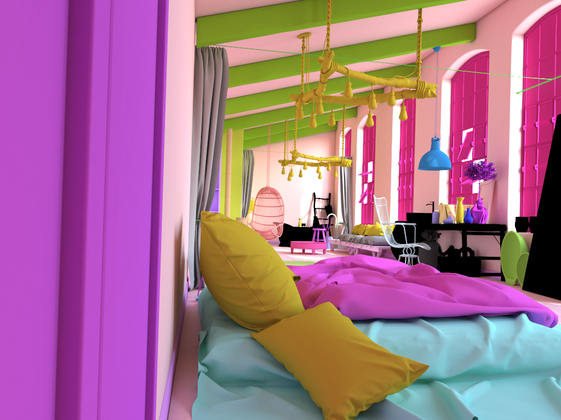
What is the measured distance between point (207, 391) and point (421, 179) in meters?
8.43

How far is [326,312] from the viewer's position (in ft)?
7.45

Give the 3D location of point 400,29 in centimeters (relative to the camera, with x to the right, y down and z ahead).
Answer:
(183, -283, 738)

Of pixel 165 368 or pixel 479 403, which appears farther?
pixel 479 403

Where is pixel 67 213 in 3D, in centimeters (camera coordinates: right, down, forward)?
(-20, 0, 45)

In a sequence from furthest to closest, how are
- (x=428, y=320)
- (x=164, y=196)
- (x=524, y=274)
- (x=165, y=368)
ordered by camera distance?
1. (x=524, y=274)
2. (x=428, y=320)
3. (x=165, y=368)
4. (x=164, y=196)

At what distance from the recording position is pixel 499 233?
6.98m

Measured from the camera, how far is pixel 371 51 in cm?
766

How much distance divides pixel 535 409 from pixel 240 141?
10.8m

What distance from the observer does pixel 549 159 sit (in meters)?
6.02

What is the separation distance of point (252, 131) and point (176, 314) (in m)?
11.2

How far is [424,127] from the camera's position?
31.8ft

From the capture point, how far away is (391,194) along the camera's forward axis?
37.2ft

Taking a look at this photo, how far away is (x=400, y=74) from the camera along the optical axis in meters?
9.88

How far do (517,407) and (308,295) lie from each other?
1.20 meters

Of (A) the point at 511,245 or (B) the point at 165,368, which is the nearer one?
(B) the point at 165,368

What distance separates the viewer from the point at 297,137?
15.7 m

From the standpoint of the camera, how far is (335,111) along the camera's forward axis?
13.8 m

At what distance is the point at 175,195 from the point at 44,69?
1799 millimetres

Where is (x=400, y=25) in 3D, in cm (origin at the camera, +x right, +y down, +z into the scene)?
(177, -282, 718)

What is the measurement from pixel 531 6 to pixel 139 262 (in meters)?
7.31

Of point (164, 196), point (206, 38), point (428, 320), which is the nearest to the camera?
point (164, 196)
